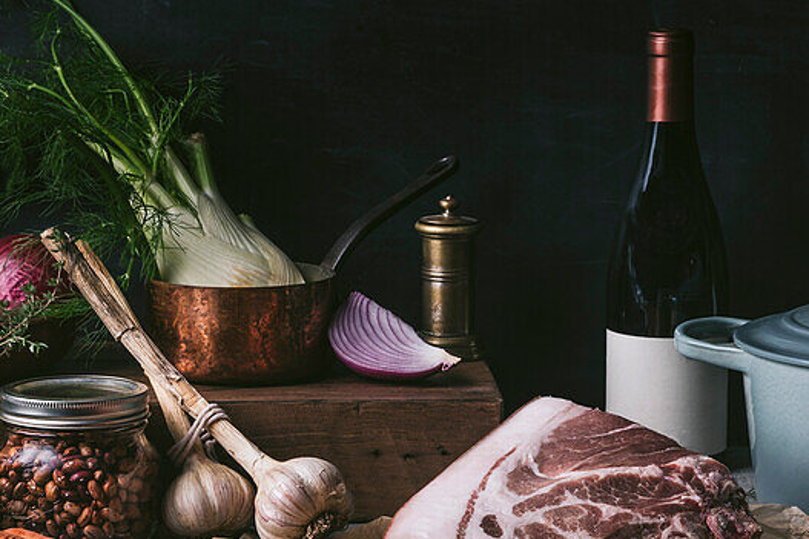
Verify: width of the wine bottle > 5.6 centimetres? Answer yes or no.
yes
Check the length of the wine bottle. Use cm. Digits only.
27
